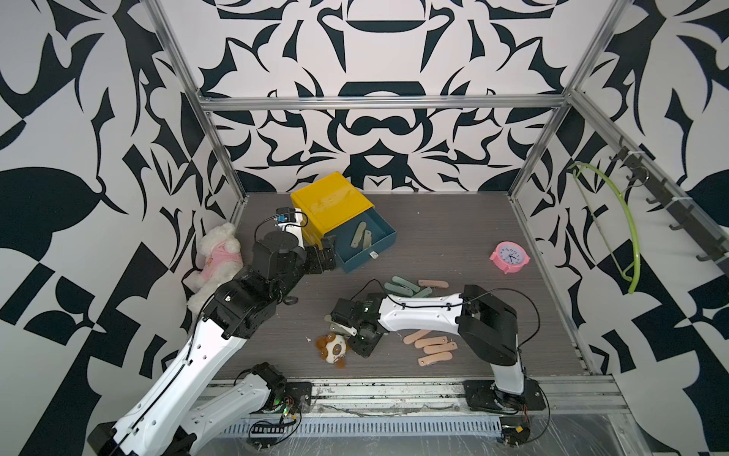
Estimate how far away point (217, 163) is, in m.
1.100
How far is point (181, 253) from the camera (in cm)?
88.9
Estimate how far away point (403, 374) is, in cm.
79.6
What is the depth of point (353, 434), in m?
0.707
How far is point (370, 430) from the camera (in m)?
0.717
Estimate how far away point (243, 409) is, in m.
0.578
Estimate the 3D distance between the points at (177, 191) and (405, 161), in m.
0.796
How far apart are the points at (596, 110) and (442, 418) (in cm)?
94.6
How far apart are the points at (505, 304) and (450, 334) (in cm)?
11.4
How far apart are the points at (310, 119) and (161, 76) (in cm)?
42.8
